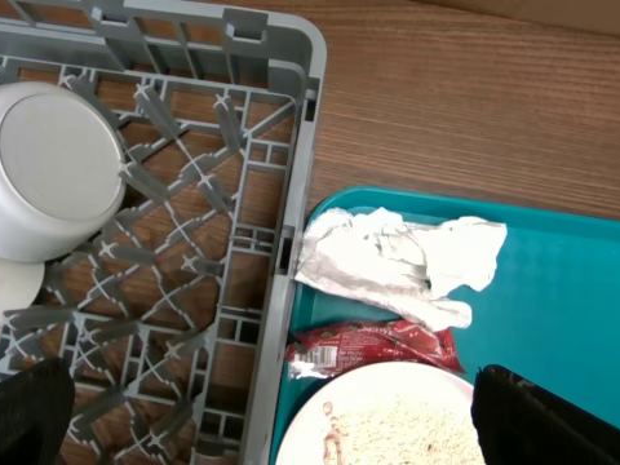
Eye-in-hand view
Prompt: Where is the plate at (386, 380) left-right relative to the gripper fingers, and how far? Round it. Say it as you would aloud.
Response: Eight centimetres to the right.

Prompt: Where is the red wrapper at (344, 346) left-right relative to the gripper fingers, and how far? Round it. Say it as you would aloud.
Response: Five centimetres to the right.

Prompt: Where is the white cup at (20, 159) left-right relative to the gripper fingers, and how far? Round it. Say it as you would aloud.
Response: Fourteen centimetres to the left.

